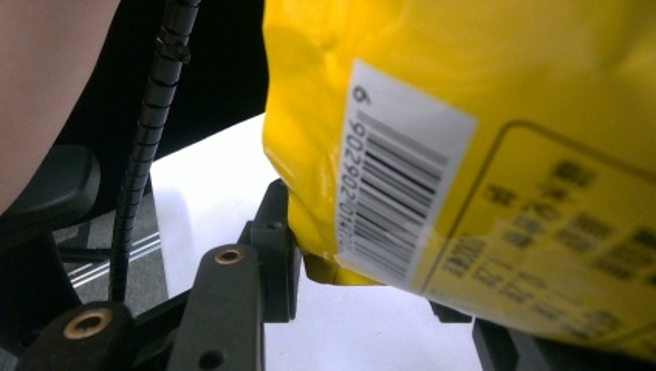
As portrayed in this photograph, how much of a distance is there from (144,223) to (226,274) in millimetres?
1399

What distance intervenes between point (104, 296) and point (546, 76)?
4.328 ft

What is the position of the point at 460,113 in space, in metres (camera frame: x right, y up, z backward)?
(0.016, 0.009, -0.041)

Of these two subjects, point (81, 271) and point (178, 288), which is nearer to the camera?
point (178, 288)

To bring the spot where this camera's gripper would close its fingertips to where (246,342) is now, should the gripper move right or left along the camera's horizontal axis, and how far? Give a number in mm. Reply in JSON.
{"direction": "left", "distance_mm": 22}

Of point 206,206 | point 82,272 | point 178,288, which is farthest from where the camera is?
point 82,272

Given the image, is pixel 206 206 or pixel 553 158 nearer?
pixel 553 158

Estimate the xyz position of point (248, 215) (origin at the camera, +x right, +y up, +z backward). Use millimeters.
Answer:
(-67, -26, -285)

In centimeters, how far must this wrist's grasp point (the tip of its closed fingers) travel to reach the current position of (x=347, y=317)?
12.3

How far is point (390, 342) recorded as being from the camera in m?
0.193

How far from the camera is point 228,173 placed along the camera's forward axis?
327 millimetres

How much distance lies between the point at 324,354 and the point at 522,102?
0.638 ft

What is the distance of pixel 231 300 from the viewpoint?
0.200ft

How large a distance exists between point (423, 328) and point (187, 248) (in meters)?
0.190

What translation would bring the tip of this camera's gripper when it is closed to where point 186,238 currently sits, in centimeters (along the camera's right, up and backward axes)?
(-12.7, -3.9, -16.9)

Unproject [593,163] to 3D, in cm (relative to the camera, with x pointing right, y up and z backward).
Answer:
(2.9, 0.2, -3.7)

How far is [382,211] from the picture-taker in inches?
2.26

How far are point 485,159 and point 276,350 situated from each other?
0.199 metres

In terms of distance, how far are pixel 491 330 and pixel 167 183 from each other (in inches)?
13.00

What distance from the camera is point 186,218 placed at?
0.298 m

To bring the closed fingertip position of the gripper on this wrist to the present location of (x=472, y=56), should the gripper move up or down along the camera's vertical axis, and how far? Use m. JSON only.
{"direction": "up", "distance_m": 0.021}

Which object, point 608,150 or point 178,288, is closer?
point 608,150

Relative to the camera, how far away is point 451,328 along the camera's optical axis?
192 millimetres

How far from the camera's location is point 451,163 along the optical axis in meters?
0.045

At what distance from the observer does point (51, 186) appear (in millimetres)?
226

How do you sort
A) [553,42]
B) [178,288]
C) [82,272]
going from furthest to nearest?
[82,272]
[178,288]
[553,42]

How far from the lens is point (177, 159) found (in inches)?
14.20
